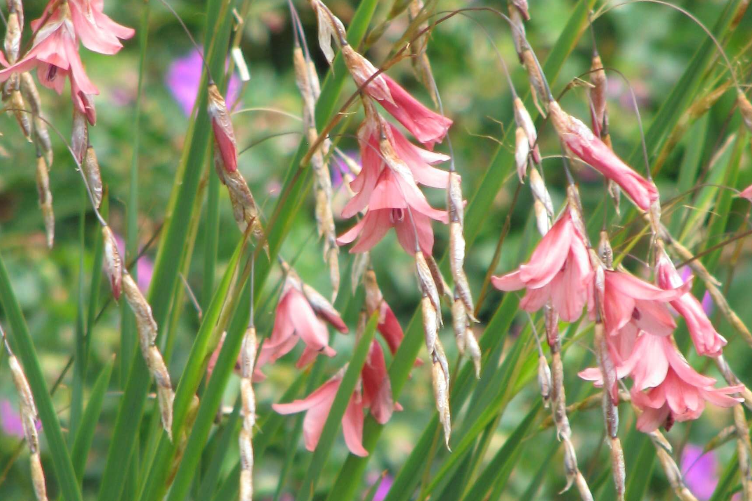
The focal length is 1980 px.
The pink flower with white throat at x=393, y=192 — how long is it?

2.7 cm

